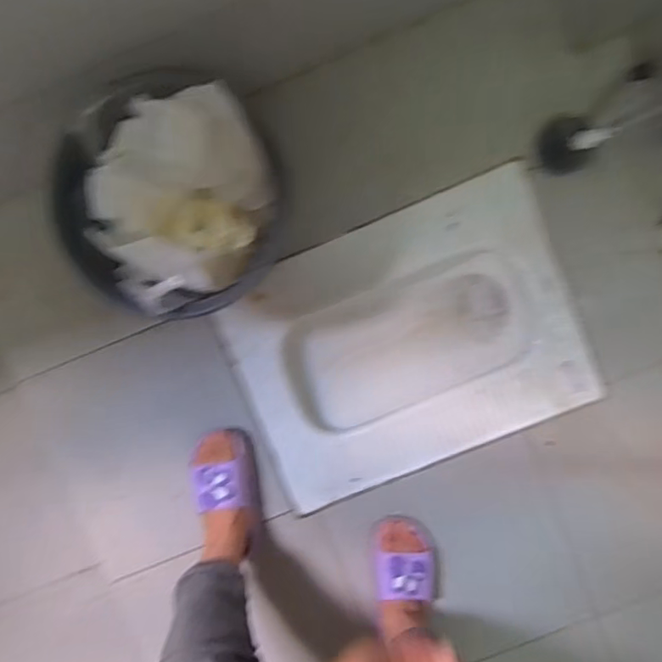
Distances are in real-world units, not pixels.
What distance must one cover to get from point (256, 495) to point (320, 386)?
234mm

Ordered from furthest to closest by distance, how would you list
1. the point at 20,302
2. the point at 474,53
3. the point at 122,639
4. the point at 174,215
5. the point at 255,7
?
the point at 122,639 → the point at 20,302 → the point at 474,53 → the point at 255,7 → the point at 174,215

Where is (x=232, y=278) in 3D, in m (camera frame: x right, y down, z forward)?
(-0.121, -0.064, 0.662)

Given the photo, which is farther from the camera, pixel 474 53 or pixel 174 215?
pixel 474 53

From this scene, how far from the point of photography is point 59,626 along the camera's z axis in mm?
1218

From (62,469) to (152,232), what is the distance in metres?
0.733

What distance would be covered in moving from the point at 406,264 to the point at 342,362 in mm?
227

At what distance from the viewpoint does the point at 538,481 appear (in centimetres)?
103.6

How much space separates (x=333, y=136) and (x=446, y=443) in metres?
0.603

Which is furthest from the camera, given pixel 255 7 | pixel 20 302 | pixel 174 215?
pixel 20 302

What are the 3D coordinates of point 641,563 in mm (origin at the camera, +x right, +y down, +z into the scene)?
(599, 448, 1048)

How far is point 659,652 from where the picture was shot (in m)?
1.013

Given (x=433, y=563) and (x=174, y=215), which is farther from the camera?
(x=433, y=563)

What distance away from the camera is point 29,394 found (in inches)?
43.36

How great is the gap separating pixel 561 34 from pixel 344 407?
29.97 inches

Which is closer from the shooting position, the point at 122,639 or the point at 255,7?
the point at 255,7

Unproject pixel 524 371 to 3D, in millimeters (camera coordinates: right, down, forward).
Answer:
(349, 73, 978)

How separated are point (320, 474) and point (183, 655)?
0.417 metres

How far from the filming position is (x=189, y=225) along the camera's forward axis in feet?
2.143

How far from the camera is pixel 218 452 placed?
0.918 metres

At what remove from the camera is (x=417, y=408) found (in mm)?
991

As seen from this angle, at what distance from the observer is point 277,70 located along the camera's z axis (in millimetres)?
934

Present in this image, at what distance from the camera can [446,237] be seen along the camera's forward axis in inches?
38.76
